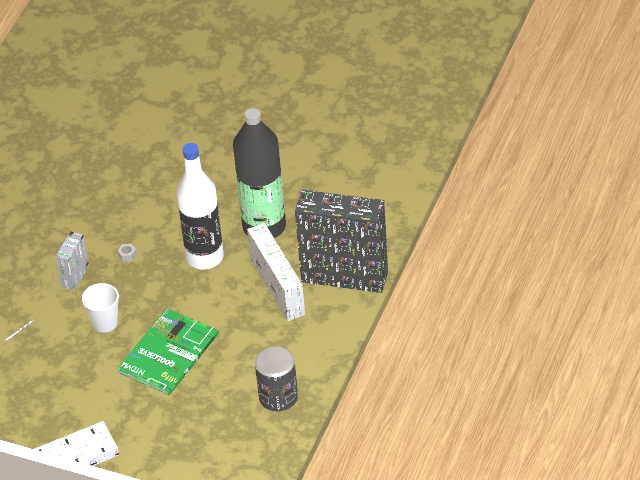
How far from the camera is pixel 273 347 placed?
15.429 ft

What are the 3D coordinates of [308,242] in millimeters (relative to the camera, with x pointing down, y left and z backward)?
(5, 22, -4865)

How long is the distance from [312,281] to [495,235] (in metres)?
1.37

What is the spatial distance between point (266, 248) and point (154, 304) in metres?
0.25

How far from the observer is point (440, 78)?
5.33 metres

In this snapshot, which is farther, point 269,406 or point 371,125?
point 371,125

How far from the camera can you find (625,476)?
5.71 metres

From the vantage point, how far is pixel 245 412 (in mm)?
4743

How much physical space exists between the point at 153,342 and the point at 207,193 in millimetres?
305

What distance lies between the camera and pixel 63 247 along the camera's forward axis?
16.179ft

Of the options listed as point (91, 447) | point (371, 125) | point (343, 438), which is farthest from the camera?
point (343, 438)

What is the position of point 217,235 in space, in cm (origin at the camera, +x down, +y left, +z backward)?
(-0.9, 20.1, -495.0)

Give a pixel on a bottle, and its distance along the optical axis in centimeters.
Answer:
(199,213), 487.8 centimeters

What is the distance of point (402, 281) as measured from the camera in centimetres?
615.1

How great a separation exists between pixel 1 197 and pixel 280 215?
592 millimetres

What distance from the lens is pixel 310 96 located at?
5312 millimetres

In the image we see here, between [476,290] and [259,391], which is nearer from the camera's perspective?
[259,391]

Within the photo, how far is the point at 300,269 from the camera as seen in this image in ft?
16.17
